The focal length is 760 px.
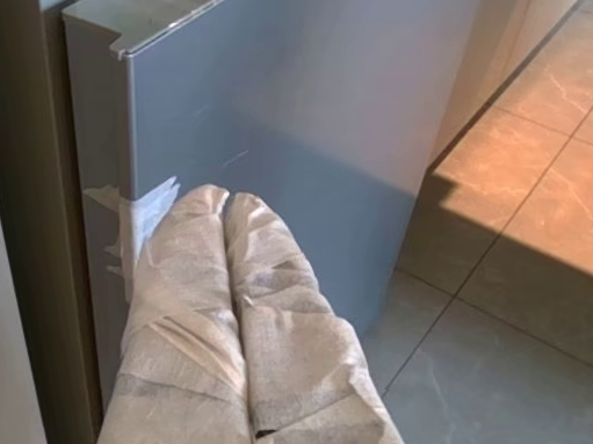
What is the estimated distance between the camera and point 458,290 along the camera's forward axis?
4.589 ft

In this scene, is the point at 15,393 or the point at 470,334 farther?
the point at 470,334

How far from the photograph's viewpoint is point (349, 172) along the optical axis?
77.9 centimetres

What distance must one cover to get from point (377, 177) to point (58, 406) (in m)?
0.43

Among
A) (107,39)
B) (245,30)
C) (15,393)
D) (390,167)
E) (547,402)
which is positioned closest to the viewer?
(107,39)

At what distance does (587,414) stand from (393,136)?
0.64m

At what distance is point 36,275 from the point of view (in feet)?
1.81

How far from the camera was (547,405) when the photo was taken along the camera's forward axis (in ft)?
4.10

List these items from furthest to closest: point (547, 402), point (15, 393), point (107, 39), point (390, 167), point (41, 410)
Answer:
point (547, 402), point (390, 167), point (41, 410), point (15, 393), point (107, 39)

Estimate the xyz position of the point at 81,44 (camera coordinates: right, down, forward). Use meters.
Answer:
(-0.117, -0.097, 0.401)

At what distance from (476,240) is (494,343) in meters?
0.24

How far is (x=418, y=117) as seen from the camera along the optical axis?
3.031 ft

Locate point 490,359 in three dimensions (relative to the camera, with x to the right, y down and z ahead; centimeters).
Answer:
(30.3, 22.4, 129.7)

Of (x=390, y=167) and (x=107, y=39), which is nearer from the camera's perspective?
(x=107, y=39)

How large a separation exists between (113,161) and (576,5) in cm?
203.6

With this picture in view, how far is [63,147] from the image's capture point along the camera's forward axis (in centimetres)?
45.4

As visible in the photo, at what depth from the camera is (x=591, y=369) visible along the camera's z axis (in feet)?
4.31

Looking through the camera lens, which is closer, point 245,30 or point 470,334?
point 245,30

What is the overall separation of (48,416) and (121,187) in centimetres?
35.1

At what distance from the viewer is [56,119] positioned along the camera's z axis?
1.441 ft

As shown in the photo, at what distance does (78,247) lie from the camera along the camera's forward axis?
1.711 ft

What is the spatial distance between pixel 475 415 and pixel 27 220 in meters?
0.89

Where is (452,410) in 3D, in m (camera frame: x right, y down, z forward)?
(0.229, 0.290, 1.213)
